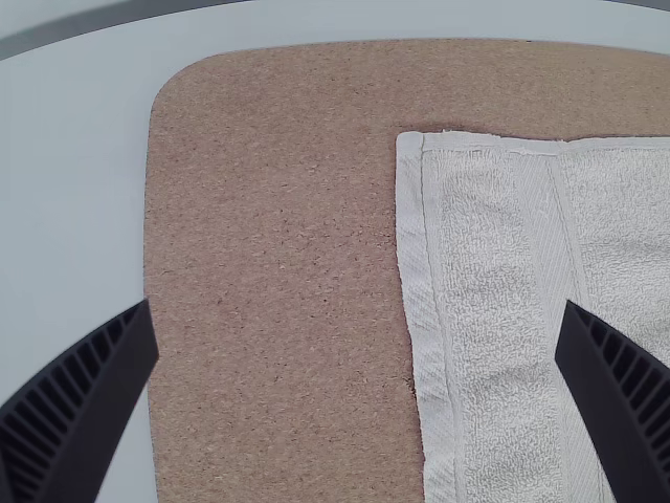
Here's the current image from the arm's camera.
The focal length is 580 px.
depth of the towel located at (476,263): 26.1 cm
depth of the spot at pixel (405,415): 23.7 cm
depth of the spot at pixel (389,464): 22.9 cm
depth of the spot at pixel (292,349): 24.4 cm
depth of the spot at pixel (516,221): 26.9 cm
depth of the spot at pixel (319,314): 24.9 cm
